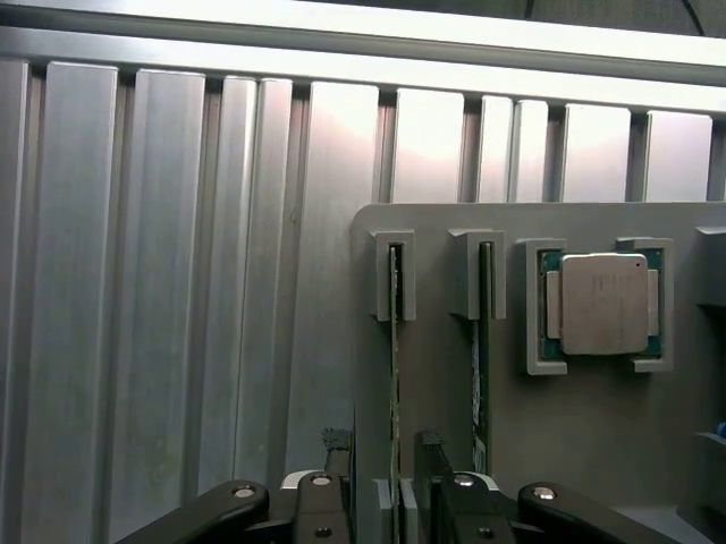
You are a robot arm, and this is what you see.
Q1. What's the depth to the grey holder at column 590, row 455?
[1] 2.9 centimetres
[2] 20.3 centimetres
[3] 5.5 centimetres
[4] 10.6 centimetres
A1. [2] 20.3 centimetres

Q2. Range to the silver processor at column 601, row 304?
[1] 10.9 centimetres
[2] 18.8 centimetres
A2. [2] 18.8 centimetres

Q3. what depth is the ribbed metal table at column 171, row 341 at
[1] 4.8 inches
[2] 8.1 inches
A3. [2] 8.1 inches

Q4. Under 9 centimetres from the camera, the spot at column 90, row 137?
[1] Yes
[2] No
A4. [2] No

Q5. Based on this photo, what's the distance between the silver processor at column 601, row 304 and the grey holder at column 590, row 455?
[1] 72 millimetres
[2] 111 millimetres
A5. [1] 72 millimetres

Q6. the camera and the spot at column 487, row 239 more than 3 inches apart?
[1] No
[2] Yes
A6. [2] Yes

